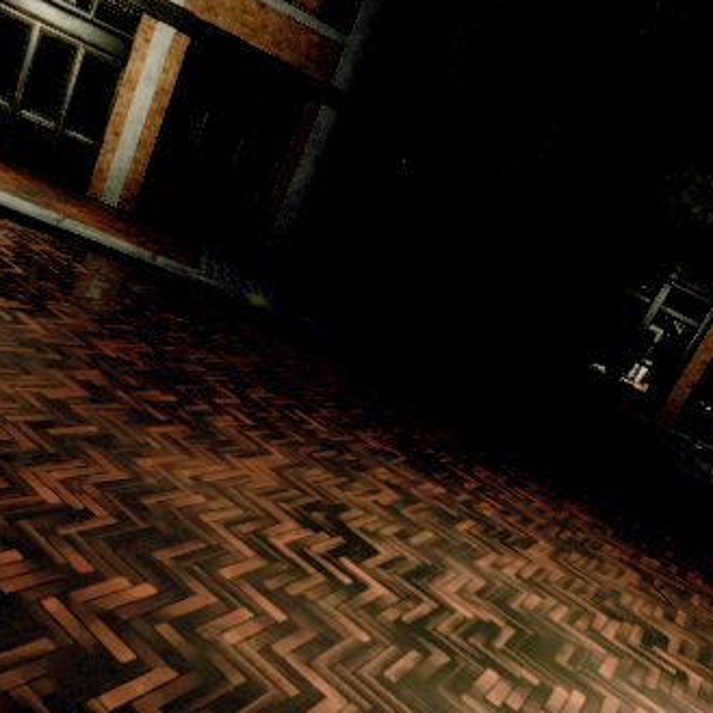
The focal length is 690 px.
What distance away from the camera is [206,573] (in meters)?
3.38

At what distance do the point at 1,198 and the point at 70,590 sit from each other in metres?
7.54

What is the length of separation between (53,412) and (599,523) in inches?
220

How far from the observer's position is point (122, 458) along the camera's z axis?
4.14 m

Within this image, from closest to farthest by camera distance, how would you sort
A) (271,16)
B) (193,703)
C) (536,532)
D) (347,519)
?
(193,703)
(347,519)
(536,532)
(271,16)

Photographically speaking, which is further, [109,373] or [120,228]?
[120,228]

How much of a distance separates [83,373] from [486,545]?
10.9 ft

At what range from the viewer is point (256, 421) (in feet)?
18.8

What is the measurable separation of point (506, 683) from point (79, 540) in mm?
2328

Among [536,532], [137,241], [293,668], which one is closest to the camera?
[293,668]

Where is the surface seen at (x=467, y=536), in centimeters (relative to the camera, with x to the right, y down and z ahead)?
(86, 144, 534)

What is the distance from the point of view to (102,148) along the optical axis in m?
12.3

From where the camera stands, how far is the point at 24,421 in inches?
159

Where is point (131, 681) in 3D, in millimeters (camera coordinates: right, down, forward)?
(-855, 1238, 2500)

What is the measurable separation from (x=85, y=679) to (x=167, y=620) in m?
0.52

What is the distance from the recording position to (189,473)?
14.2 feet

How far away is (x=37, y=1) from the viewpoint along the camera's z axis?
463 inches

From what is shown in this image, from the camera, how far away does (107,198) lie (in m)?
12.5

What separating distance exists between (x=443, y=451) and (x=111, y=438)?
12.8ft

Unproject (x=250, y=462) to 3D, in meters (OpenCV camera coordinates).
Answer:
(-0.76, 0.78, 4.88)

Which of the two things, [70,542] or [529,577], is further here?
[529,577]

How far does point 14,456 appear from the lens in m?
3.64

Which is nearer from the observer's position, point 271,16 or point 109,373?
point 109,373
